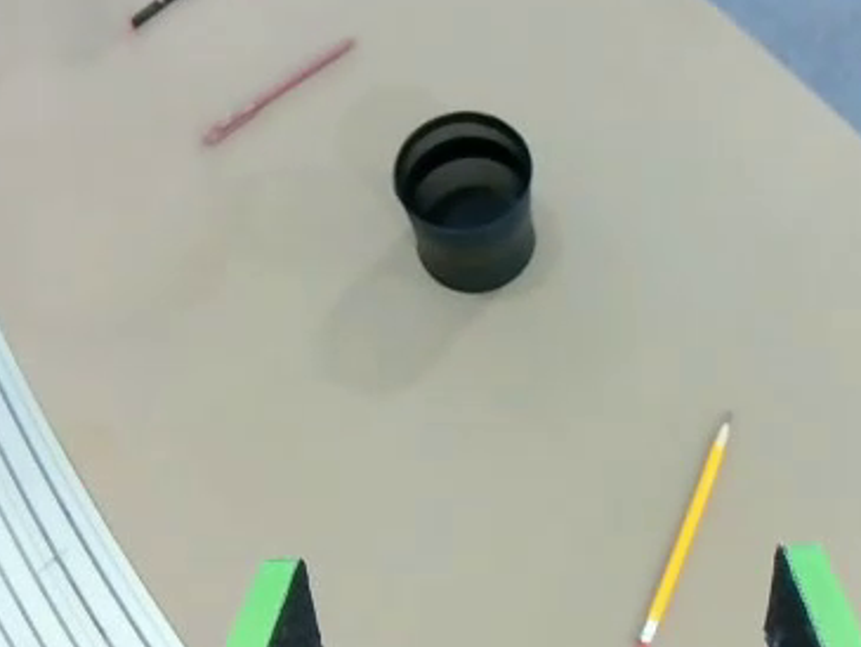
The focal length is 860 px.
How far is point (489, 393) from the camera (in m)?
0.555
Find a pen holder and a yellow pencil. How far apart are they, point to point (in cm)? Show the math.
Pen holder: at (463, 173), depth ≈ 54.9 cm
Yellow pencil: at (720, 445), depth ≈ 53.5 cm
Offset across the image ≈ 23.9 cm
Depth offset = 54.9 - 53.5 = 1.4 cm
Straight-line distance = √(offset across the image² + depth offset²) = √(23.9² + 1.4²) = 23.9 cm
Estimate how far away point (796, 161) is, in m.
0.602
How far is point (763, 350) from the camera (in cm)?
55.8
